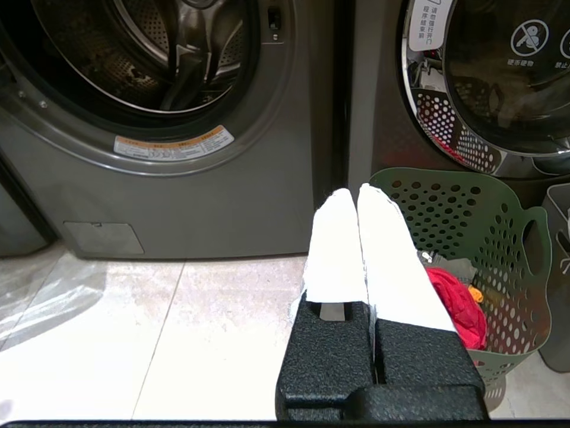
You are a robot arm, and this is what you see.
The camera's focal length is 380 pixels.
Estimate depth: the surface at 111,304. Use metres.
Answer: 0.966 metres.
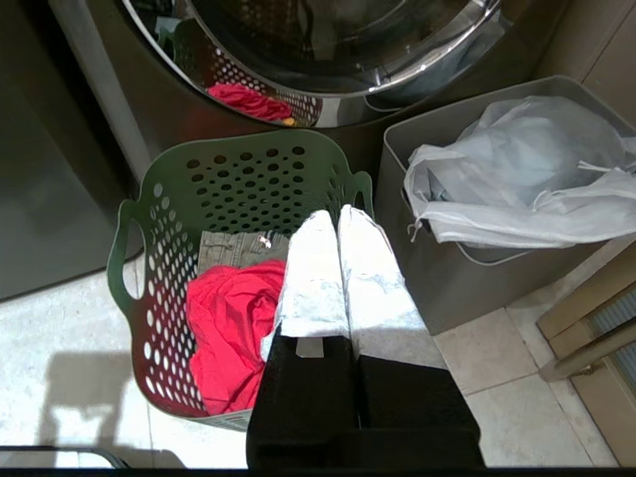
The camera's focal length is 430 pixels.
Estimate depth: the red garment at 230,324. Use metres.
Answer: 0.624 metres.
